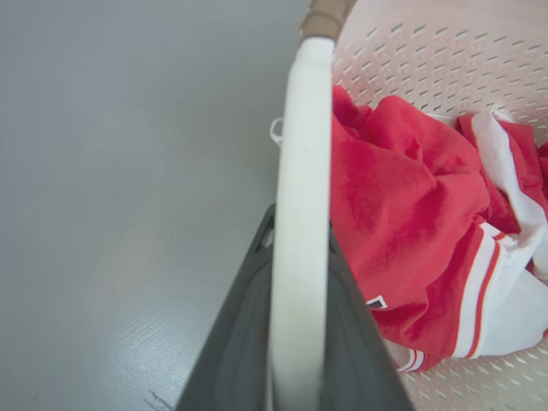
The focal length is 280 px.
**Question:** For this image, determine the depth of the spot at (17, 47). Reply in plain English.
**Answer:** The depth of the spot at (17, 47) is 17.7 cm.

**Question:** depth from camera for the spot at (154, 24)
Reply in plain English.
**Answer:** From where the picture was taken, the spot at (154, 24) is about 19.8 cm away.

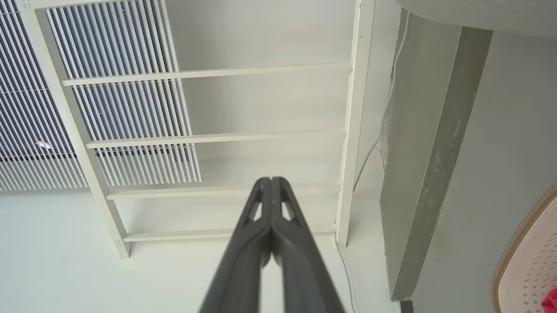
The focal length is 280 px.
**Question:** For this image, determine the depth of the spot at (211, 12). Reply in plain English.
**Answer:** The depth of the spot at (211, 12) is 88.1 cm.

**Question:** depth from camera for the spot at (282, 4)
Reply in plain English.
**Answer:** From where the picture was taken, the spot at (282, 4) is about 88.6 cm away.

